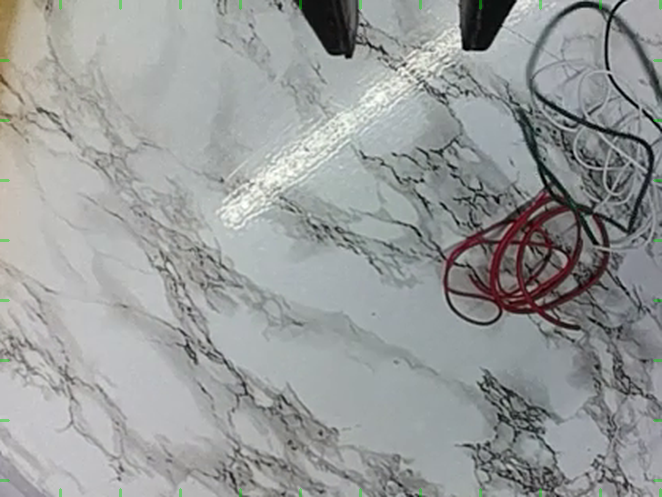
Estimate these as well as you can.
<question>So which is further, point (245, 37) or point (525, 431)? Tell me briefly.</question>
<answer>Point (525, 431) is further.</answer>
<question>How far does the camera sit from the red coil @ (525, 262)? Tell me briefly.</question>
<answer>I'd say 298 millimetres.</answer>
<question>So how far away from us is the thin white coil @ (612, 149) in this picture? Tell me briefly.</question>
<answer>Roughly 277 millimetres from the viewpoint.</answer>
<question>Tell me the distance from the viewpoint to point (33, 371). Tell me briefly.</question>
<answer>Estimated at 324 millimetres.</answer>
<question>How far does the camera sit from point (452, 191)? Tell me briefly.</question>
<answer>Its depth is about 288 millimetres.</answer>
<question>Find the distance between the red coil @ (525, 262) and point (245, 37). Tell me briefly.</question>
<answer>Just about 198 millimetres.</answer>
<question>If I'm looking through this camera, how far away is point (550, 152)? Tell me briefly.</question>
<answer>Looks like 279 millimetres.</answer>
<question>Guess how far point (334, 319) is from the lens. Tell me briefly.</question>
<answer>Approximately 309 millimetres.</answer>
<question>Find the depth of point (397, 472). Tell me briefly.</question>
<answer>Roughly 340 millimetres.</answer>
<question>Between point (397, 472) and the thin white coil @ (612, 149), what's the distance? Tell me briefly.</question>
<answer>246 millimetres or so.</answer>
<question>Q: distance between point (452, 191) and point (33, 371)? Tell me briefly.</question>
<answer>I'd say 290 millimetres.</answer>
